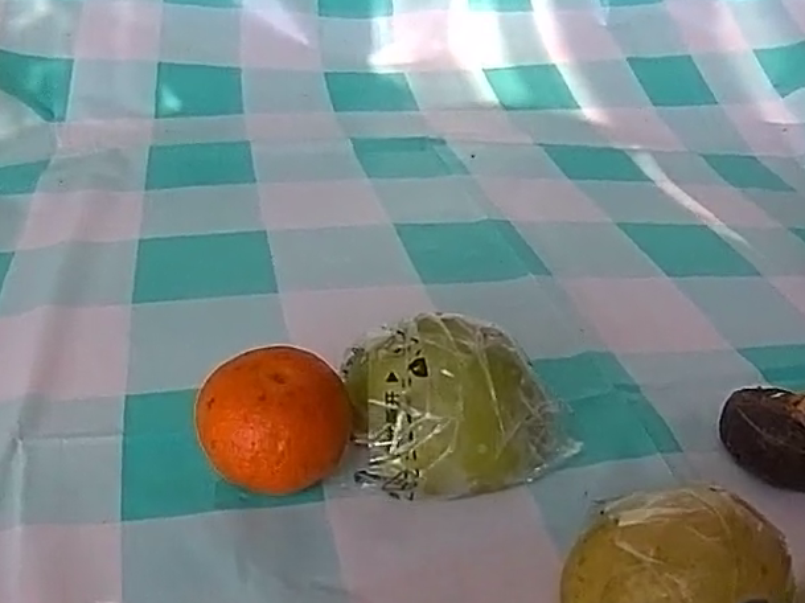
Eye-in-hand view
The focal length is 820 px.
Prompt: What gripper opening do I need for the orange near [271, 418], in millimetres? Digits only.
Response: 41

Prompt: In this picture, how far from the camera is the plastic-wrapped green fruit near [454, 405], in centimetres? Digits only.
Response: 21.8

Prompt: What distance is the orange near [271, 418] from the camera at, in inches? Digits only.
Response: 8.1

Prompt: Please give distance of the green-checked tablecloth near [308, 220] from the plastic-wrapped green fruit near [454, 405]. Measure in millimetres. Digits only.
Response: 180

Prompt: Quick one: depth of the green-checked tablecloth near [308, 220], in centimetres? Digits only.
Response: 36.4

